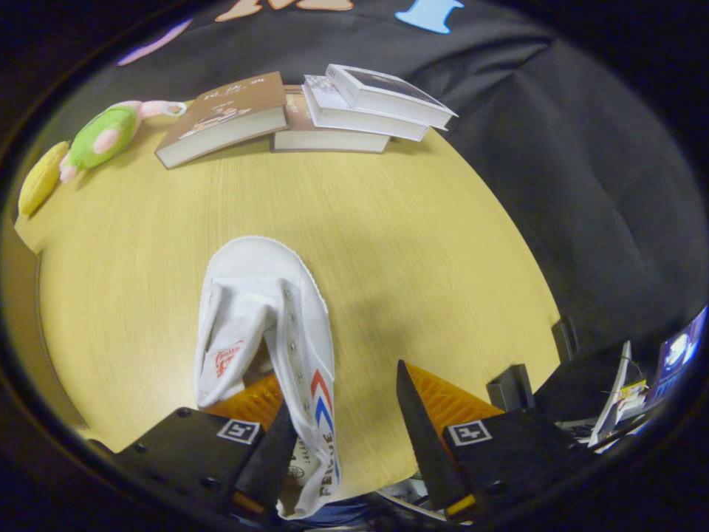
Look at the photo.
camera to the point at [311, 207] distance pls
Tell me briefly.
0.253 meters, roughly.
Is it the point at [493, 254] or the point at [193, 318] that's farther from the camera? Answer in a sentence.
The point at [493, 254] is farther.
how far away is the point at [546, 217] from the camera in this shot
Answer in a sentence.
It's 0.456 meters away.
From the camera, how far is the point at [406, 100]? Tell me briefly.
Depth: 0.259 meters.
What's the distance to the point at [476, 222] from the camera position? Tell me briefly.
Depth: 0.318 meters.
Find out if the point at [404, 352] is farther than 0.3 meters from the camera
no
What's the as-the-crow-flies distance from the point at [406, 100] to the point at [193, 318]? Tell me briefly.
Around 0.389 meters, point to point.
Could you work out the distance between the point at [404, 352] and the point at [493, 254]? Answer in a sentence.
That's roughly 0.207 meters.
